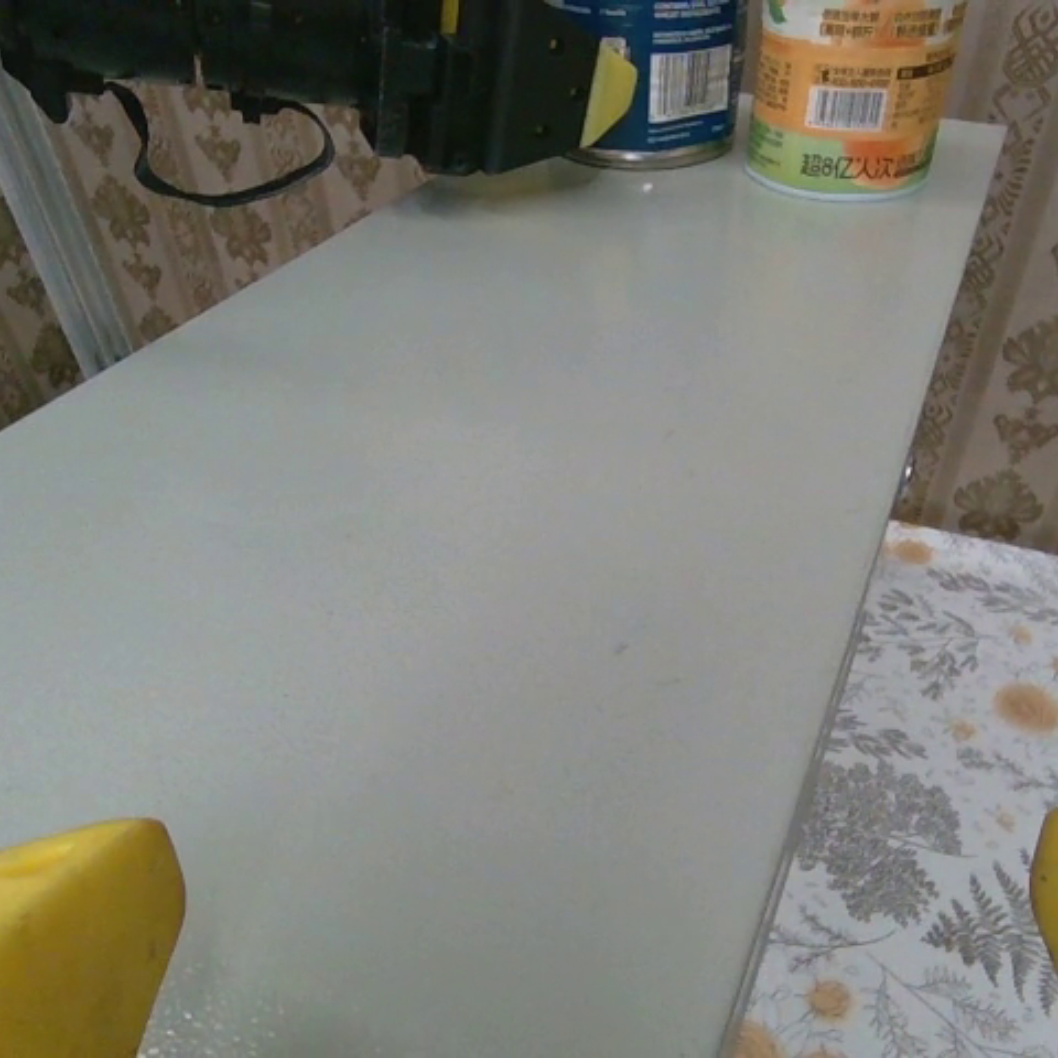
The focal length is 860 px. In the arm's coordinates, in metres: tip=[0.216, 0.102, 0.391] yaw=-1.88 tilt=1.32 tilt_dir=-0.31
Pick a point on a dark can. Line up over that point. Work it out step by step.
Dark can: pixel (682, 45)
Going straight down, the gripper lands at: (610, 983)
Gap right in the picture ≈ 0.034 m
Gap up in the picture ≈ 0.320 m
Picture right, in the arm's axes = (cos(yaw), sin(yaw)) = (cos(-1.88), sin(-1.88)) = (-0.304, -0.953)
Picture up, in the arm's axes = (-sin(yaw), cos(yaw)) = (0.953, -0.304)
Move = gap right × picture right + gap up × picture up = 0.034 × (-0.304, -0.953) + 0.320 × (0.953, -0.304) = (0.295, -0.130) m
Goal = tip + move = (0.216, 0.102) + (0.295, -0.130) = (0.511, -0.028) m
Length of the move = √(0.295² + (-0.130)²) = 0.322 m
Lined up to begin with (within 0.02 m)? 0.322 ≥ 0.02, so no
